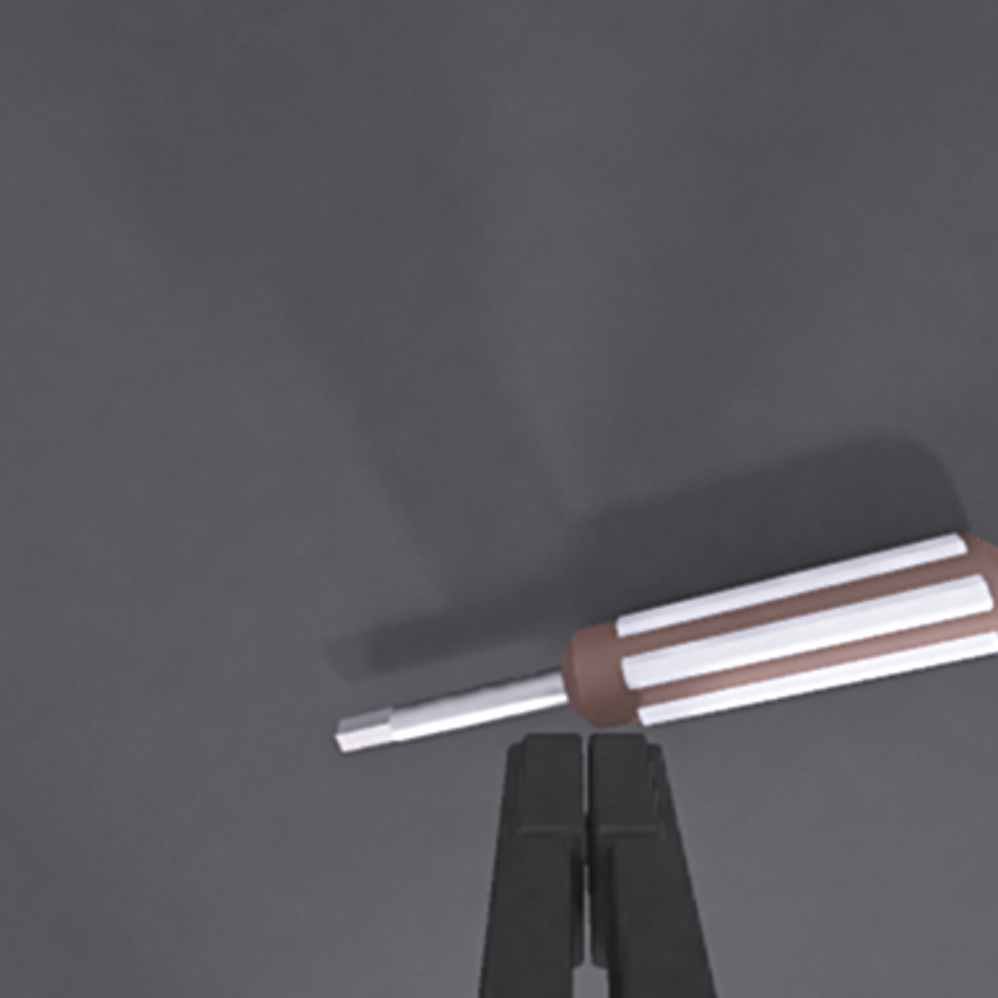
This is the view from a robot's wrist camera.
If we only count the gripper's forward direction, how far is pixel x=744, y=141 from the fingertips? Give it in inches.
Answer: 0.8 inches
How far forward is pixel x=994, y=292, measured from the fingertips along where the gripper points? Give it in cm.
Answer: 1.4 centimetres
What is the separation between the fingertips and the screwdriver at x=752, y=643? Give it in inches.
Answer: 1.2 inches
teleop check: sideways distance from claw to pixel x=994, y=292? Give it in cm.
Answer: right: 5.2 centimetres
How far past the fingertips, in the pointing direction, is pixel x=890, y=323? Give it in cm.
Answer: 1.5 centimetres
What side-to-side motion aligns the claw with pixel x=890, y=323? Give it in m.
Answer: right: 0.040 metres
